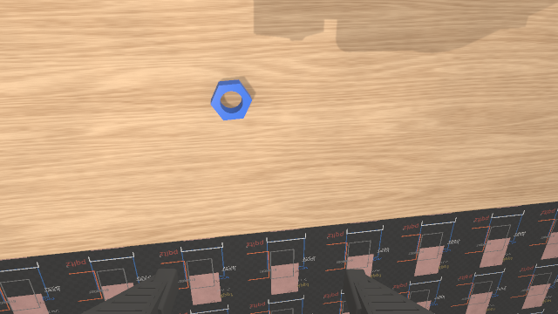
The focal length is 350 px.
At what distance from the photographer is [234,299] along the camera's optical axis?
1.774 metres

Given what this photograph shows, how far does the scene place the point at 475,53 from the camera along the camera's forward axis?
1.379 ft

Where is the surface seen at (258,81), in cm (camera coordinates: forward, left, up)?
(39.2, 2.3, 8.4)

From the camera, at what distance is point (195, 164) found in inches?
16.57

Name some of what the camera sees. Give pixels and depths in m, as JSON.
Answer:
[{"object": "nut", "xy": [234, 111], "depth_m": 0.387}]

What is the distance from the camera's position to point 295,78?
1.303 feet

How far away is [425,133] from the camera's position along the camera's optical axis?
455 millimetres

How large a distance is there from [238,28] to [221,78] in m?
0.056

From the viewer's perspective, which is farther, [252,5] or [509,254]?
[509,254]

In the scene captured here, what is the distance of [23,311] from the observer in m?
1.598

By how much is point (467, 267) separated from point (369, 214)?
1.808 meters

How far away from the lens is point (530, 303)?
2181 millimetres

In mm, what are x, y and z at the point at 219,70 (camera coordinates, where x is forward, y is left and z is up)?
(380, 65, 94)

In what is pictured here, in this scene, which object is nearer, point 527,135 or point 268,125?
point 268,125

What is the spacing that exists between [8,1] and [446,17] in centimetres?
44.5

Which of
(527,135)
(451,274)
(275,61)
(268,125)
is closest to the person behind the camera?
(275,61)

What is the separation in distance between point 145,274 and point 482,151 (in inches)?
61.05

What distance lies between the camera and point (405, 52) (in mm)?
406
